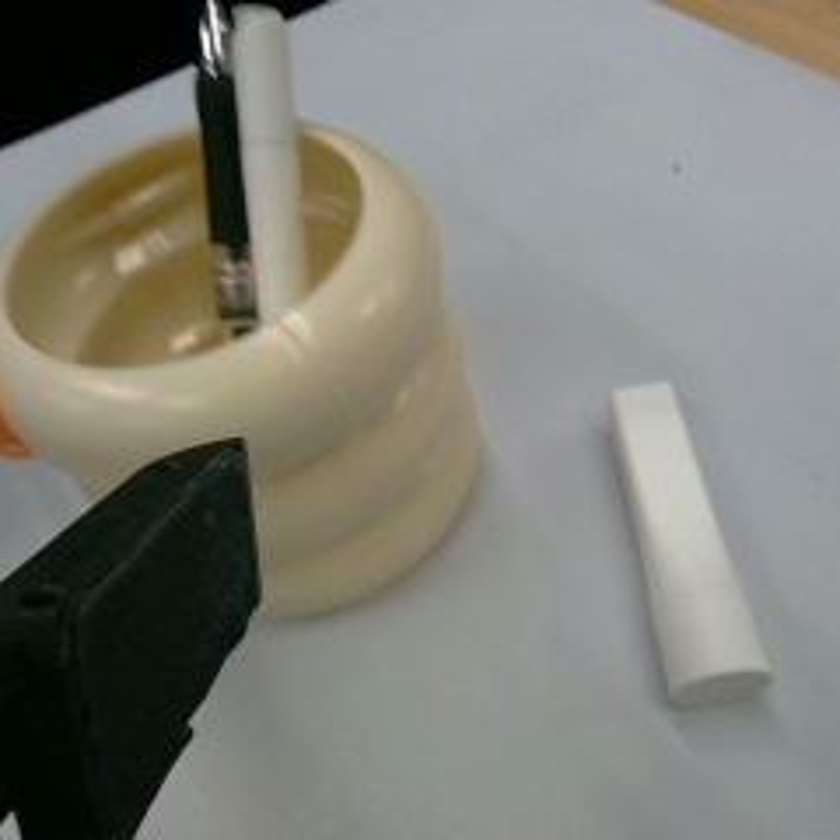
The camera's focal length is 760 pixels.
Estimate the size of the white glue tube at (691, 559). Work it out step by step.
Physical size ≈ 8.9 cm
Edge pixels: (653, 382), (722, 700)
Apparent size = √((722 - 653)² + (700 - 382)²) = 325 px
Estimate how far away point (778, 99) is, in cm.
33.7
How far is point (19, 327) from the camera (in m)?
0.156
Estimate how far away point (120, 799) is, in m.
0.064
